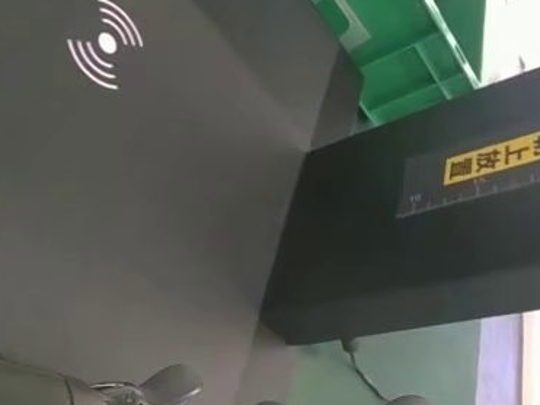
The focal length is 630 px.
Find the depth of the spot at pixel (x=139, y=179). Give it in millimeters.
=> Around 342 mm.
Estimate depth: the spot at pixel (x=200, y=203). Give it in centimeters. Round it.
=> Roughly 37 cm from the viewpoint.
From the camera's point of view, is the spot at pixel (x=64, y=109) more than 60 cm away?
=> no
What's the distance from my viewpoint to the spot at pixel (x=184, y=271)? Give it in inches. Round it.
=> It's roughly 14 in from the lens.
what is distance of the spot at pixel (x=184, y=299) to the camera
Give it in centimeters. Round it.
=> Roughly 34 cm from the viewpoint.
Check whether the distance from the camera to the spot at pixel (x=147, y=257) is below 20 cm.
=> no
